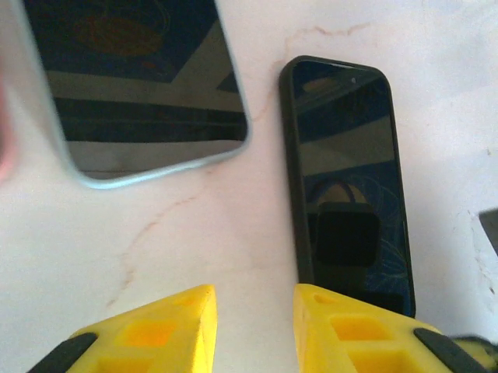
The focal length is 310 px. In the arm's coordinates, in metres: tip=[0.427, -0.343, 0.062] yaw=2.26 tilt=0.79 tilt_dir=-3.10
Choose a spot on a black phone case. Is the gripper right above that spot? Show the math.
Black phone case: pixel (296, 188)
Where the gripper would land: (206, 283)
Gap right in the picture: about 0.042 m
Gap up in the picture: about 0.041 m
Picture right, in the arm's axes = (cos(yaw), sin(yaw)) = (cos(2.26), sin(2.26)) = (-0.636, 0.772)
Picture up, in the arm's axes = (-sin(yaw), cos(yaw)) = (-0.772, -0.636)
Move = gap right * picture right + gap up * picture up = 0.042 * (-0.636, 0.772) + 0.041 * (-0.772, -0.636) = (-0.058, 0.006) m
New position = tip + move = (0.427, -0.343) + (-0.058, 0.006) = (0.369, -0.337) m
Distance to move = sqrt((-0.058)^2 + 0.006^2) = 0.058 m
Lined up (within 0.02 m)? 0.058 >= 0.02, so no
